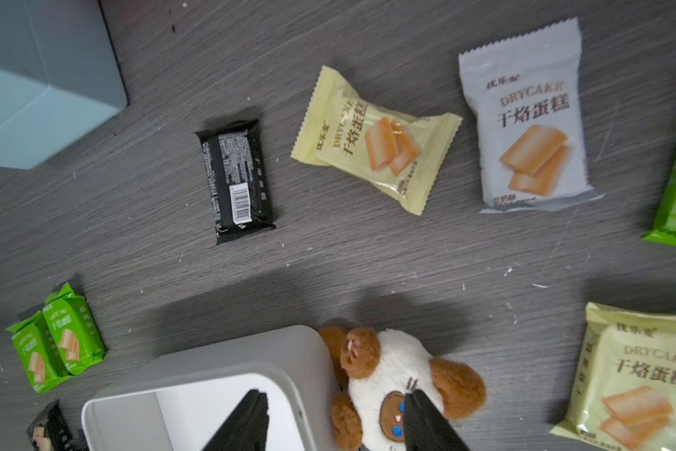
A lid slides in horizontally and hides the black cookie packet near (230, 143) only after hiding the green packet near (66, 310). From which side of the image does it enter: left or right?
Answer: left
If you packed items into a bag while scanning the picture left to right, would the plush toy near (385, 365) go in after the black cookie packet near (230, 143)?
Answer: yes
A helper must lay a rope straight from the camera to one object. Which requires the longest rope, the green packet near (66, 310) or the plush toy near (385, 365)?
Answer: the green packet
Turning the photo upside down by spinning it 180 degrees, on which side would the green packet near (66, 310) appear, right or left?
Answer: right
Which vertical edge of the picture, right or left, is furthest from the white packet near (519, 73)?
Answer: left
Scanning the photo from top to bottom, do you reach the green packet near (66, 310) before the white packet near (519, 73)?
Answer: no
